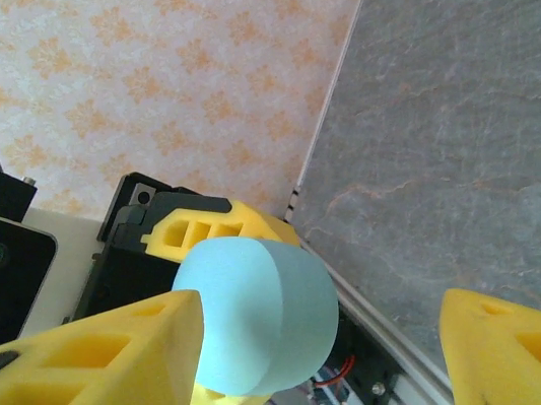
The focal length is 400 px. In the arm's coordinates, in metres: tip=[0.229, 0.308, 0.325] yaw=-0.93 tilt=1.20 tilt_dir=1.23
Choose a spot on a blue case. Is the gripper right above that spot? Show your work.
Blue case: at (255, 309)
Spot straight below the gripper: right of the image
Gap right in the image ≈ -0.022 m
Gap up in the image ≈ 0.000 m
Image right, in the arm's axes = (cos(yaw), sin(yaw)) = (cos(-0.93), sin(-0.93)) = (0.598, -0.802)
Image up, in the arm's axes = (-sin(yaw), cos(yaw)) = (0.802, 0.598)
Move = gap right × image right + gap up × image up = -0.022 × (0.598, -0.802) + 0.000 × (0.802, 0.598) = (-0.013, 0.018) m
Goal = tip + move = (0.229, 0.308) + (-0.013, 0.018) = (0.216, 0.326) m
Length of the move = √((-0.013)² + 0.018²) = 0.022 m
Lined up (within 0.02 m)? 0.022 ≥ 0.02, so no
